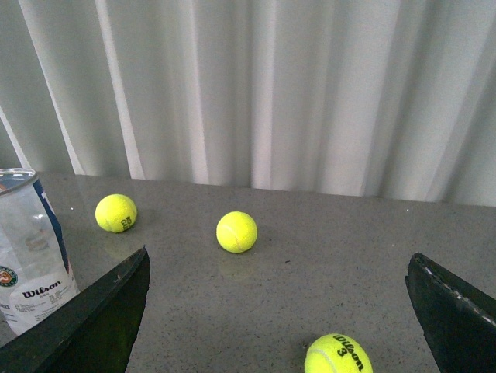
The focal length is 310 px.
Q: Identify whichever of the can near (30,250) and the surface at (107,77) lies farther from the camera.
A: surface at (107,77)
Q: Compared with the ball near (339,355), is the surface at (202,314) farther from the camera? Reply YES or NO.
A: YES
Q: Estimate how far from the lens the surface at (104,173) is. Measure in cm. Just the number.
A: 78.1
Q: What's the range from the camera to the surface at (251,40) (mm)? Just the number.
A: 581
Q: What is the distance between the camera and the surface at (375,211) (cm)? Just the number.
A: 64.6
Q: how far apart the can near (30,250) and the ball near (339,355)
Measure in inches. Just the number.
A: 12.4
